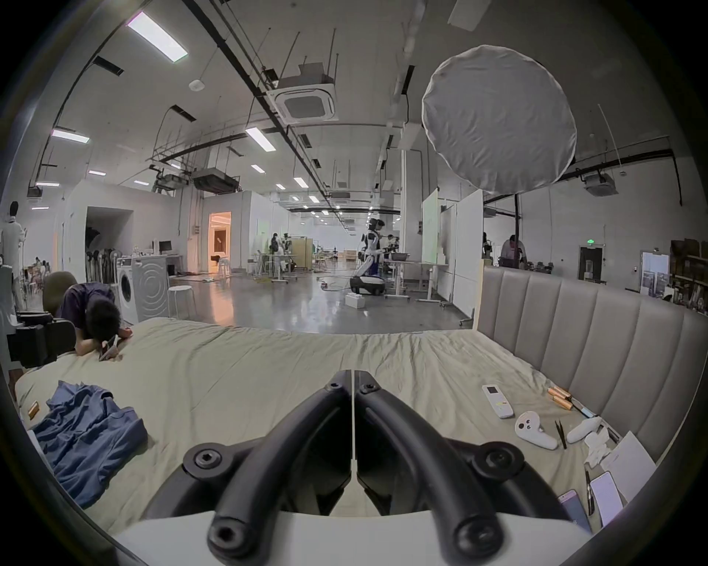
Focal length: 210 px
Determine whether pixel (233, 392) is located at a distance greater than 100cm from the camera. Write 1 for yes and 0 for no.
0
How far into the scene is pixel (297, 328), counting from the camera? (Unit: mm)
2364mm, roughly.
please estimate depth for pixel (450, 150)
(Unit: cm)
I'd estimate 94.1cm.
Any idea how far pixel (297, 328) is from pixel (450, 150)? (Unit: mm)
Around 2253mm, point to point.
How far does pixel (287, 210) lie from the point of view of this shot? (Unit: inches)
282.5in.
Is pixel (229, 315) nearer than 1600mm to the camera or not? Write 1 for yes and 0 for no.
0
